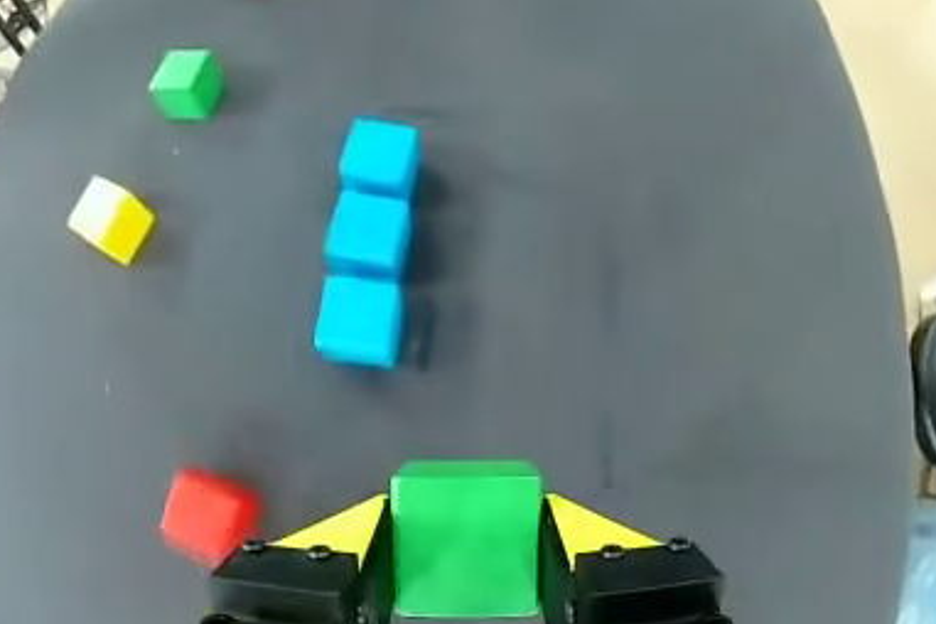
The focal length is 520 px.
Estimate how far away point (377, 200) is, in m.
0.216
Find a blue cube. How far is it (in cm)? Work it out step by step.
Pixel: (362, 308)
Edges: (317, 316), (402, 328)
Span in the image = sqrt((402 - 317)^2 + (328 - 316)^2) = 86 px
Physical span: about 3.5 cm
Depth = focal length * physical span / span in the image = 520 * 3.5 / 86 = 21.2 cm
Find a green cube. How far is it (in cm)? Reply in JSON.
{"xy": [187, 84], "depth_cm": 22.6}
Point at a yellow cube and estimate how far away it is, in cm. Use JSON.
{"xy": [111, 219], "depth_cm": 20.2}
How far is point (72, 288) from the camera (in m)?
0.220
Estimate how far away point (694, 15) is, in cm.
31.0
